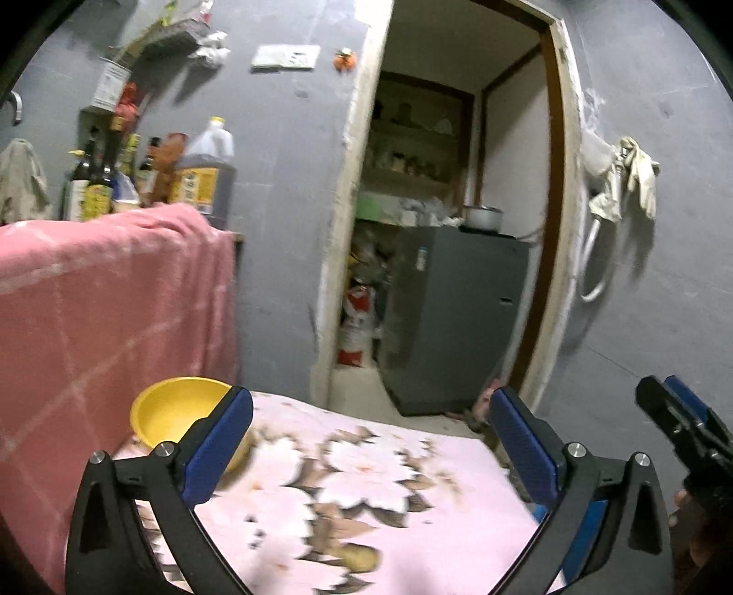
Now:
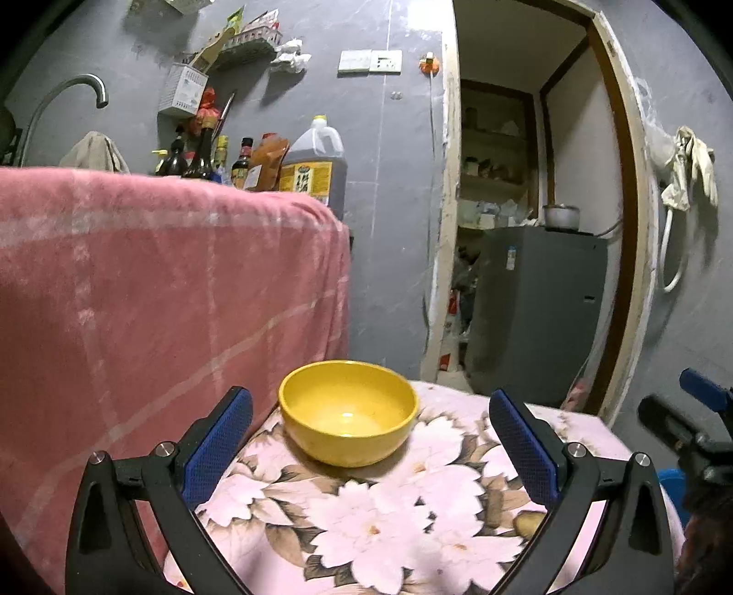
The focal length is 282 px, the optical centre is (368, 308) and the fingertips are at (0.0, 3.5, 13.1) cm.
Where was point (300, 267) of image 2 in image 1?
[159, 287]
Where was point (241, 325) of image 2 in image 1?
[96, 351]
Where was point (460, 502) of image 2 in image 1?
[289, 524]
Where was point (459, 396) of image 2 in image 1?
[314, 413]
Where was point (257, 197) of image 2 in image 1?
[111, 227]
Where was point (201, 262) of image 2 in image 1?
[50, 308]
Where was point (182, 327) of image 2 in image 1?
[40, 362]
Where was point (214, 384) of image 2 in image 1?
[77, 404]
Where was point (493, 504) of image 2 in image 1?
[321, 530]
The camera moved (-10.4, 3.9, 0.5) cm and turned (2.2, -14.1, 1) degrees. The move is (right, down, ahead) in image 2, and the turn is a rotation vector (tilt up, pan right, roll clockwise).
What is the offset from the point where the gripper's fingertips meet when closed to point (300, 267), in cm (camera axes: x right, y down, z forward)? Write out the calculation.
Same point in image 1: (159, 287)
Lens distortion: too large to triangulate
Depth ≈ 33.3 cm
Right of the camera ≈ -8.2 cm
Down from the camera ≈ -5.0 cm
Offset = (right, down, depth) - fingertips = (-8.2, -5.0, 33.3) - (0.0, 3.5, 13.1) = (-8.2, -8.5, 20.2) cm
Would closing now pinch that exact spot? no
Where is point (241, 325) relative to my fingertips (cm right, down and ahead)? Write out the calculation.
Same point in image 1: (96, 351)
Lens distortion: too large to triangulate
Depth ≈ 22.4 cm
Right of the camera ≈ -10.8 cm
Down from the camera ≈ 1.5 cm
Offset = (right, down, depth) - fingertips = (-10.8, 1.5, 22.4) - (0.0, 3.5, 13.1) = (-10.8, -2.0, 9.3) cm
Would closing now pinch that exact spot? no
